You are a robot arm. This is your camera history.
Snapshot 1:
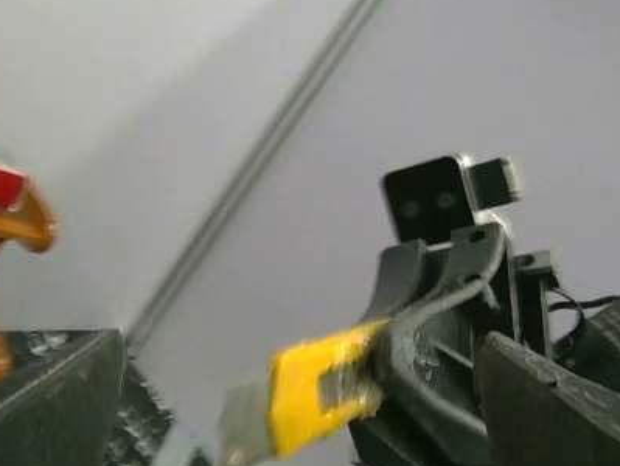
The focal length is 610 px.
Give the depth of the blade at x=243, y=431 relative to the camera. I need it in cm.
12.6 centimetres.
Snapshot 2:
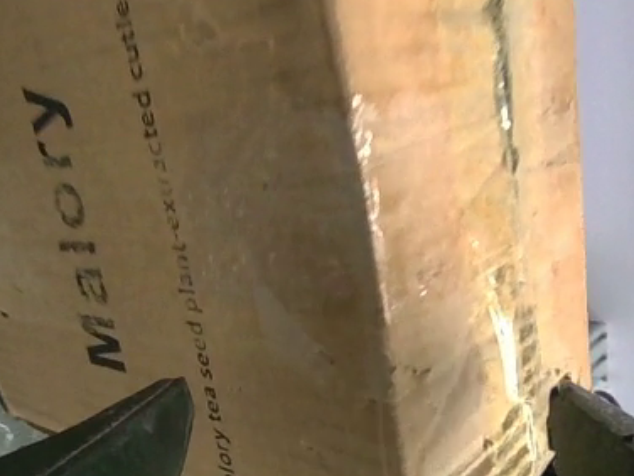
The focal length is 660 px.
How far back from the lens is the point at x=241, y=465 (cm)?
17.3 centimetres.
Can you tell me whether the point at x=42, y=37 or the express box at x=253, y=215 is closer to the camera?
The express box at x=253, y=215.
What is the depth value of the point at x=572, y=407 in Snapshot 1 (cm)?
9.5 centimetres.
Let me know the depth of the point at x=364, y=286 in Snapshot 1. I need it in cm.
91.5 centimetres.
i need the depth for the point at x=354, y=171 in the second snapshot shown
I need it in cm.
12.1 centimetres.
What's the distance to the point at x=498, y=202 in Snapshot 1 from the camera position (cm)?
29.6 centimetres.
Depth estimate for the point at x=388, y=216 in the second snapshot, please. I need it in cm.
12.5 centimetres.
